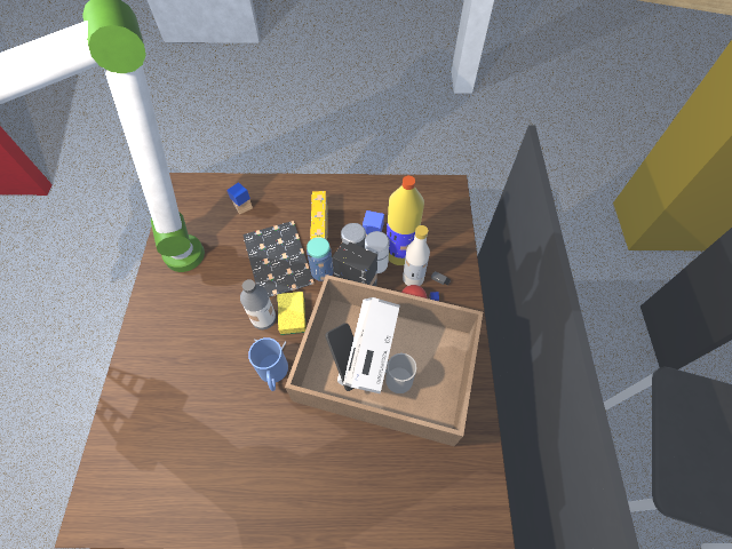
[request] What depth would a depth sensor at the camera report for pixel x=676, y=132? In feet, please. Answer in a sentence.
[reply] It's about 6.1ft away.
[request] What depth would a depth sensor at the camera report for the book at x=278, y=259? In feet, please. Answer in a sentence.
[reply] It's about 4.3ft away.
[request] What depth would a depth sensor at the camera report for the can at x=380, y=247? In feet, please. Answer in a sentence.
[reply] It's about 4.0ft away.
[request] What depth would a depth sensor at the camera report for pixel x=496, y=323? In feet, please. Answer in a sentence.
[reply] It's about 5.4ft away.
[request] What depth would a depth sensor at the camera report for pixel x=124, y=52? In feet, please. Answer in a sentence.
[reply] It's about 2.6ft away.
